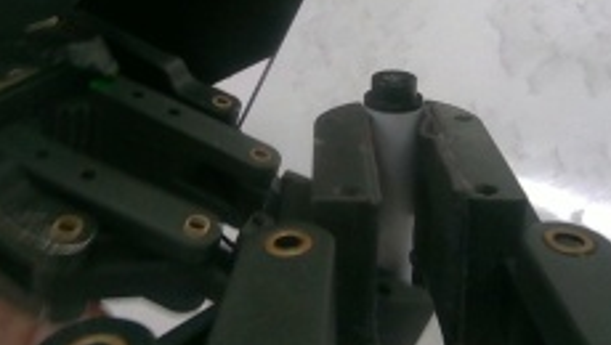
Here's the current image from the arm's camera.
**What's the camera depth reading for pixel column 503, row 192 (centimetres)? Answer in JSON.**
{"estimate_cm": 8}

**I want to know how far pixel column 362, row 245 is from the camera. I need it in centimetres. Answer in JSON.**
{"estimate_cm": 8}

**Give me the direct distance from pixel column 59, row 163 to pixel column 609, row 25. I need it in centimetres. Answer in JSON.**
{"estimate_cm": 21}

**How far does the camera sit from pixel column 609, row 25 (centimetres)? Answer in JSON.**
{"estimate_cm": 22}

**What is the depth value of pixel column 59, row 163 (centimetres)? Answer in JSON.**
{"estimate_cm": 12}

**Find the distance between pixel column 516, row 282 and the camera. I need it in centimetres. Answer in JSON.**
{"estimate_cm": 7}

